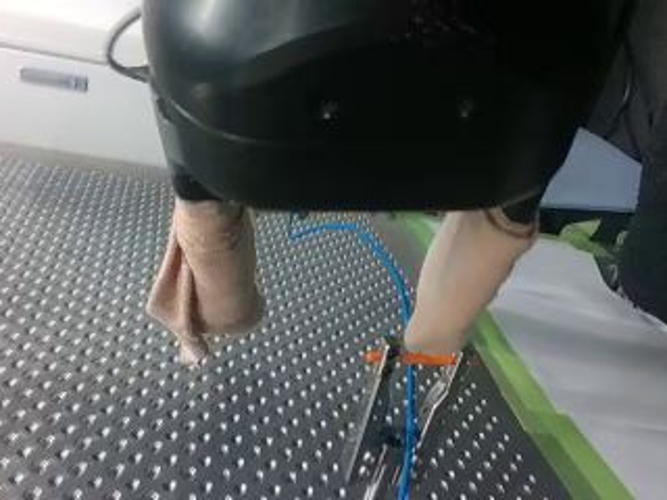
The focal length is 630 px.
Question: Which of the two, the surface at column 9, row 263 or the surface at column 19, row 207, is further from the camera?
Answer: The surface at column 19, row 207.

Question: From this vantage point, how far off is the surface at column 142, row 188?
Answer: 28.7 inches.

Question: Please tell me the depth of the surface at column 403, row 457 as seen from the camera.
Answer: 9.4 inches.

